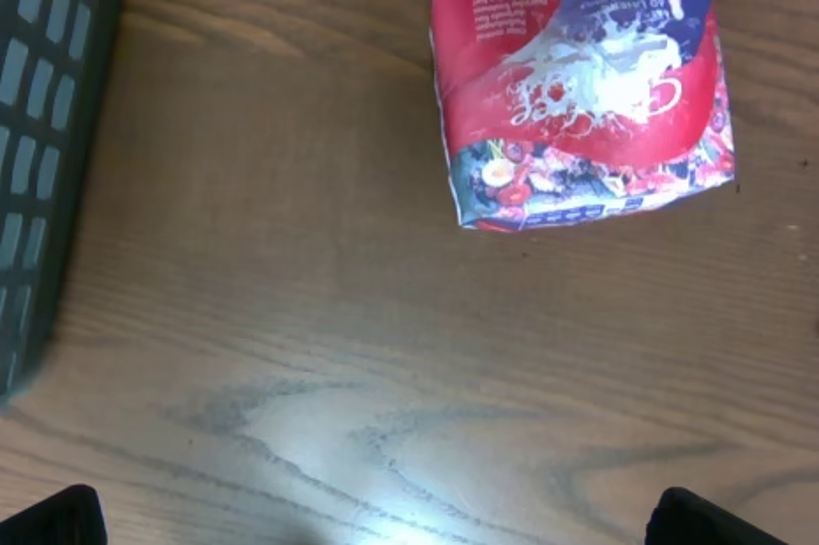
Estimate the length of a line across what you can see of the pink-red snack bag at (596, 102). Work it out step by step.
Physical span ≈ 13.2 cm
Endpoints: (444, 119), (725, 88)
Span in the image = √((725 - 444)² + (119 - 88)²) = 283 px
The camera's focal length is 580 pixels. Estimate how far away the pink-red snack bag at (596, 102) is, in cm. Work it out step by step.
Depth = focal length × physical span / span in the image = 580 × 13.2 / 283 = 27.1 cm
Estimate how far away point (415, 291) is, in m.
0.335
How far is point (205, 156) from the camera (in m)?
0.337
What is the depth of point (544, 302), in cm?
33.1
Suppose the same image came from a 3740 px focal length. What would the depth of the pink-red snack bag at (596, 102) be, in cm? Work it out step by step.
Depth = focal length × physical span / span in the image = 3740 × 13.2 / 283 = 174.4 cm
